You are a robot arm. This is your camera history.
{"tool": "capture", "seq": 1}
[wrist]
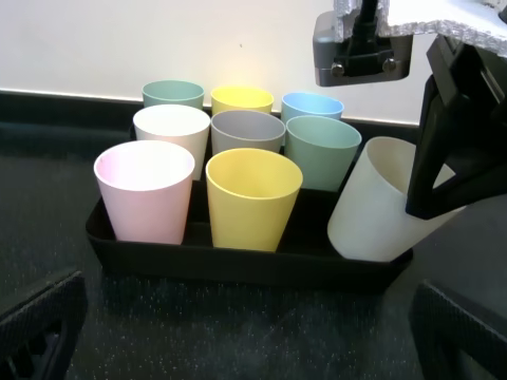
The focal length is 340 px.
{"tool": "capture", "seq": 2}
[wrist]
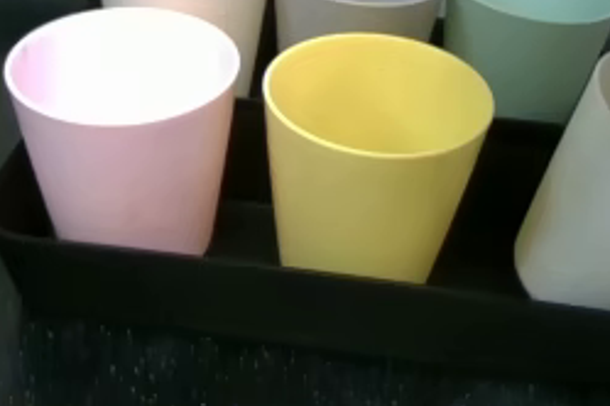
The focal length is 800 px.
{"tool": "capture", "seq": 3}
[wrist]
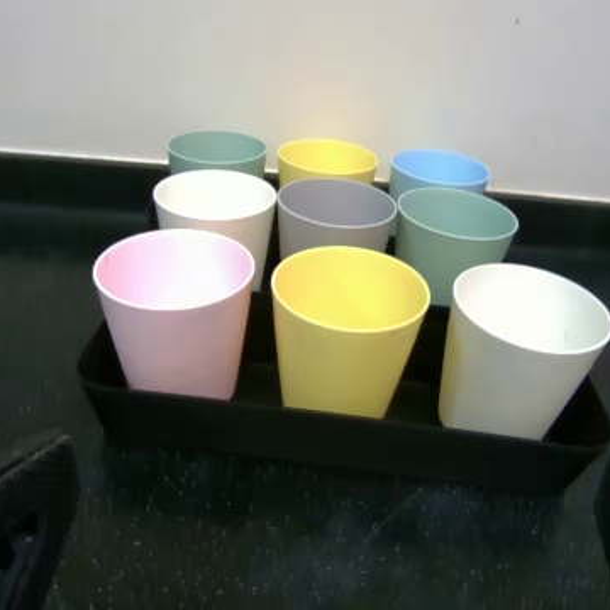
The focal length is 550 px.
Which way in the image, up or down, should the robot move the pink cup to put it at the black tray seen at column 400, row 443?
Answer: down
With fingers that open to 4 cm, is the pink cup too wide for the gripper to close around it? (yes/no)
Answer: yes
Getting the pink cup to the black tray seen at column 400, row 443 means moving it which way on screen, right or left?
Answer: right
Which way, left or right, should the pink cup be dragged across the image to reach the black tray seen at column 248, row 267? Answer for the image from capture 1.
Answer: right
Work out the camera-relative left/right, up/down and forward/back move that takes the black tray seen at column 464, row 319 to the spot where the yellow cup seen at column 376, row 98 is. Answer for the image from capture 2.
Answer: left: 2.5 cm; up: 7.1 cm; forward: 4.0 cm
